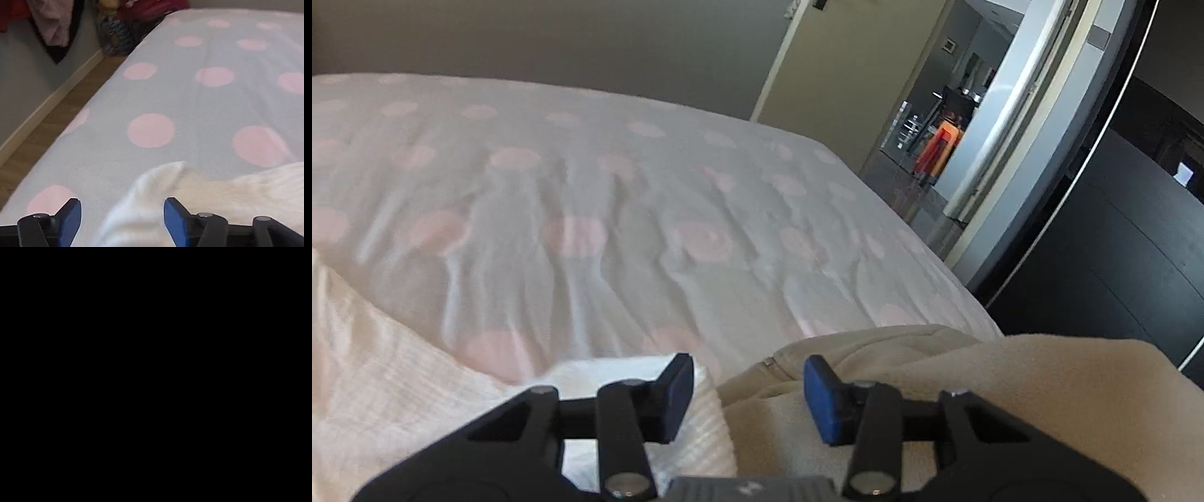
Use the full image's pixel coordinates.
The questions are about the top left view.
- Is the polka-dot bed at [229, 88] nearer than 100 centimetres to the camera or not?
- Yes
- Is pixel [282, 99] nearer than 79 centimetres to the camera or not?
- Yes
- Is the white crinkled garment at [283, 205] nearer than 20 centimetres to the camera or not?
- No
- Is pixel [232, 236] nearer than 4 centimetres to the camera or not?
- No
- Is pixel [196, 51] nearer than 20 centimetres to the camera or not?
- No
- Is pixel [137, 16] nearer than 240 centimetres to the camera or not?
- Yes
